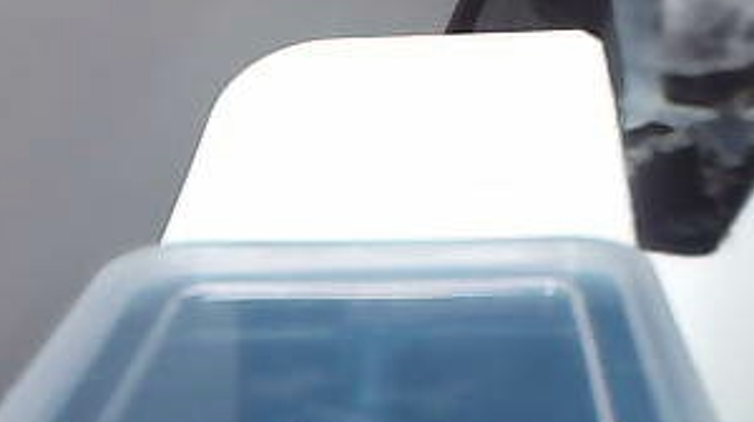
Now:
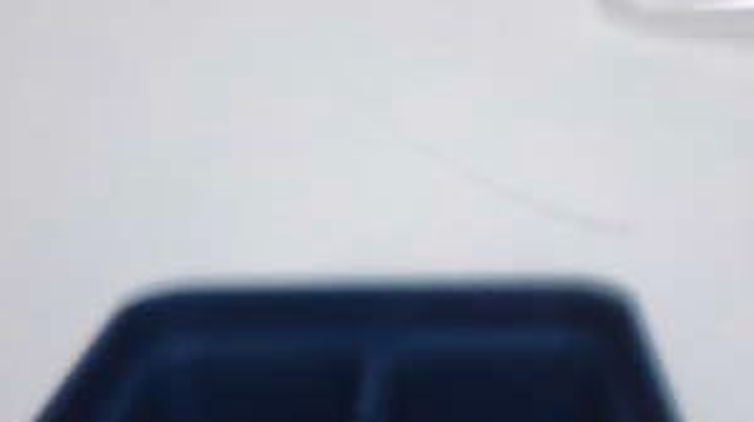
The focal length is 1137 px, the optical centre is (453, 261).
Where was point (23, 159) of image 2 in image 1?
out of view
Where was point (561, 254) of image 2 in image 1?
out of view
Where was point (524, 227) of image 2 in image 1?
out of view
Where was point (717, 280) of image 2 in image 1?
out of view
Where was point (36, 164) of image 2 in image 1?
out of view
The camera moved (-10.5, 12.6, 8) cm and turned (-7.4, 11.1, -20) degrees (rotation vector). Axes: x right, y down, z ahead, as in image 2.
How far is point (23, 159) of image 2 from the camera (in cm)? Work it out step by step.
Match in image 1: out of view, so can't triangulate
Depth by eye ≈ 22.7 cm
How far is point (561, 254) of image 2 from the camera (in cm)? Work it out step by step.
Match in image 1: out of view, so can't triangulate
Depth by eye ≈ 23.0 cm
